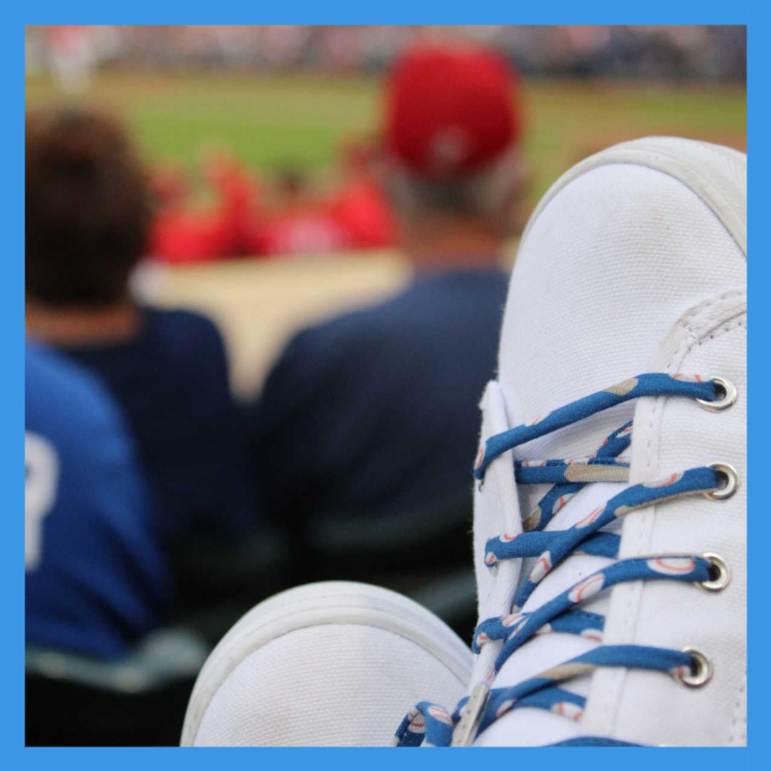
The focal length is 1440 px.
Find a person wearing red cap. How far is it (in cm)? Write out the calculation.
Location: (403, 351)
Edges: (344, 575), (480, 50)
Size in pixels = sqrt((480 - 344)^2 + (575 - 50)^2) = 542 px
Real size: about 70.3 cm
Depth = focal length * real size / size in pixels = 1440 * 70.3 / 542 = 186.8 cm
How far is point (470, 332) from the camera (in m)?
1.745
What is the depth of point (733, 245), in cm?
122.7
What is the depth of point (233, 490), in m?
2.009
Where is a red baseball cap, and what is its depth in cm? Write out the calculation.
Location: (451, 110)
Edges: (386, 148), (514, 73)
Size in pixels = sqrt((514 - 386)^2 + (148 - 73)^2) = 148 px
Real size: about 19.4 cm
Depth = focal length * real size / size in pixels = 1440 * 19.4 / 148 = 188.8 cm
